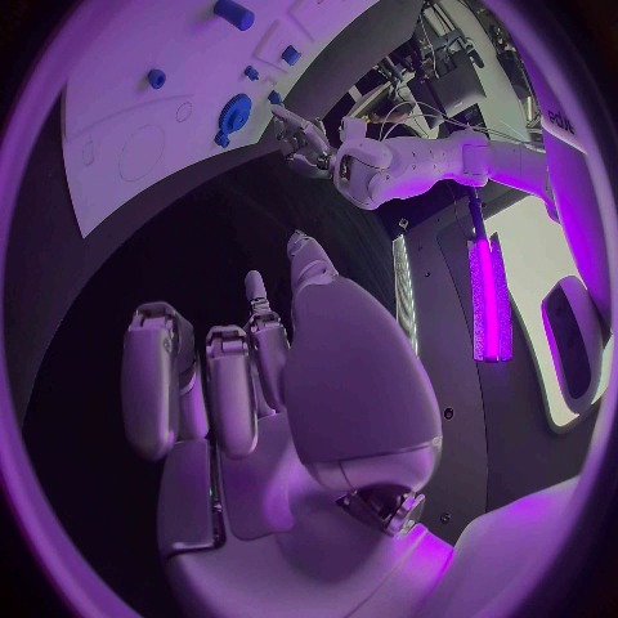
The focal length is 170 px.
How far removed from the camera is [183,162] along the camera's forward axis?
18.8 cm

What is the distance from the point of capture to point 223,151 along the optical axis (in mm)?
256

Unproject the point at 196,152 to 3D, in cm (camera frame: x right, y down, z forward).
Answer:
(-16.9, -19.6, 19.7)

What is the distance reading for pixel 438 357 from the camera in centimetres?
119.1

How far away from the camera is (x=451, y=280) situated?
148.6 cm

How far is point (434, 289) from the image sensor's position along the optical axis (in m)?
1.617

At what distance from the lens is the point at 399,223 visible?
2.606m

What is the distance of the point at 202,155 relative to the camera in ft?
0.709

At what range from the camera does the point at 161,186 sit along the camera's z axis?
0.184 m

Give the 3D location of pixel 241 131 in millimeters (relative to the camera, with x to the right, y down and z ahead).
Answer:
(-123, -276, 257)

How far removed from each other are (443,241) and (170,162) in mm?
2771

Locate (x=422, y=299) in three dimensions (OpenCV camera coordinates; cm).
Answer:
(132.9, -8.4, 167.8)

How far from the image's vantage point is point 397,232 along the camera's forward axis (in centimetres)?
266.6
